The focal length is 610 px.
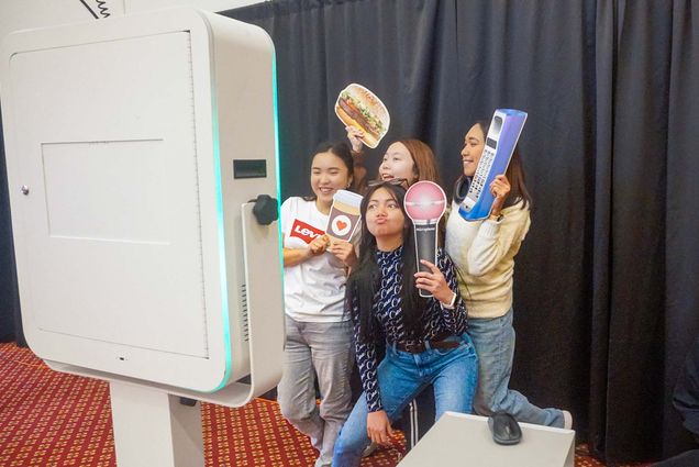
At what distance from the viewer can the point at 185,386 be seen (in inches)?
37.6

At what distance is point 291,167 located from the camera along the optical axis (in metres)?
3.07

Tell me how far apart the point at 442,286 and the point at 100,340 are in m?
1.09

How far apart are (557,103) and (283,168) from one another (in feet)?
4.47

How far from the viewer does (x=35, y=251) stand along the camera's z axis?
1.09 m

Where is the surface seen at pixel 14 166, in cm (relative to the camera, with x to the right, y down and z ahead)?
(-59, -12, 109)

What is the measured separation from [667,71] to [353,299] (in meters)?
1.39

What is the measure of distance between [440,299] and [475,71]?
108 cm

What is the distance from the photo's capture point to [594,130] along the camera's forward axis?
7.72ft

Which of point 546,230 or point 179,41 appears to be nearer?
point 179,41

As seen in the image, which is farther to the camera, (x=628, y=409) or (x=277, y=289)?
(x=628, y=409)

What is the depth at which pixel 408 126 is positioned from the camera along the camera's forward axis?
266 cm

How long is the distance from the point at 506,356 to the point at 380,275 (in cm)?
53

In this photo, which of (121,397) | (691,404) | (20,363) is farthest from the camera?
(20,363)

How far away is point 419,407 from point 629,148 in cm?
121

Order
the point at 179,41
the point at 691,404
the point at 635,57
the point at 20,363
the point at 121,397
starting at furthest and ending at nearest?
the point at 20,363, the point at 635,57, the point at 691,404, the point at 121,397, the point at 179,41

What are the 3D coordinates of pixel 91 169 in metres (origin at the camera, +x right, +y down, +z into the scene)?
(-0.42, -0.10, 0.99)

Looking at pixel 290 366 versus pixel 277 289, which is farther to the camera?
pixel 290 366

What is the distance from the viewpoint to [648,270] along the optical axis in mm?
2295

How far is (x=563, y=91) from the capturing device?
7.68ft

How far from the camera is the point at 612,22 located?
2.22 meters

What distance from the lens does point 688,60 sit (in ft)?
7.02

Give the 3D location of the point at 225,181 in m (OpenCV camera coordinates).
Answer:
(-0.18, -0.07, 0.89)
